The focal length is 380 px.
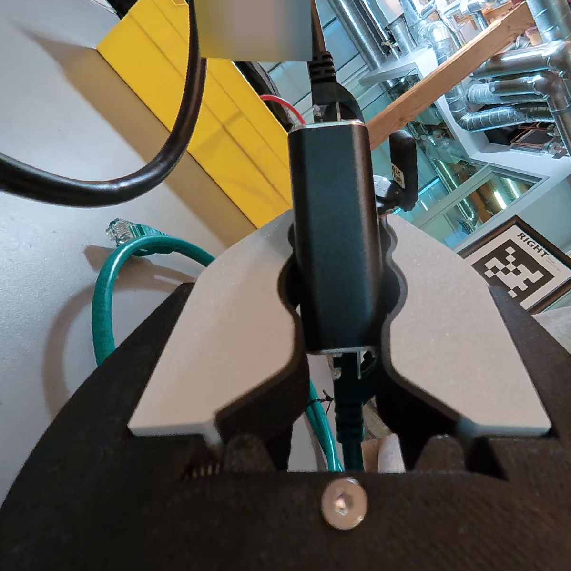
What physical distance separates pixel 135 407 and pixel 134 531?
0.073ft

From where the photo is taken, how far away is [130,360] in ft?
0.270

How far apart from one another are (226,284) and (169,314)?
0.046 ft

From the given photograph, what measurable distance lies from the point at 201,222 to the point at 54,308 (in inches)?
7.54

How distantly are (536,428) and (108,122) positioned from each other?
0.337 meters

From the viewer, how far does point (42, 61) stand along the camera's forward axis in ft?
0.926

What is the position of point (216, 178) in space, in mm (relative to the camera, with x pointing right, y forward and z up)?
(-79, 466, 130)

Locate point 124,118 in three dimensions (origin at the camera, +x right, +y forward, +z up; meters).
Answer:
(-0.136, 0.345, 0.146)

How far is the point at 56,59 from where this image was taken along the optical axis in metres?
0.306

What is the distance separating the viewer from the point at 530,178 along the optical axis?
319.2 centimetres

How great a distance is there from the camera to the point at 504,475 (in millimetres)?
55

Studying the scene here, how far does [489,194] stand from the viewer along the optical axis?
4193mm

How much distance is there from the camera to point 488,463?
0.059 meters

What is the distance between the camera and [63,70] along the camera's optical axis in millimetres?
302

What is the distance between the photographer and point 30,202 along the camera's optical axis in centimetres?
18.0

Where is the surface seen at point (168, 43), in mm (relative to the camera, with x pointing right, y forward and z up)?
(-117, 392, 249)

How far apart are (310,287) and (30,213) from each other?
139 millimetres

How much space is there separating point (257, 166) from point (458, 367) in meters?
0.423
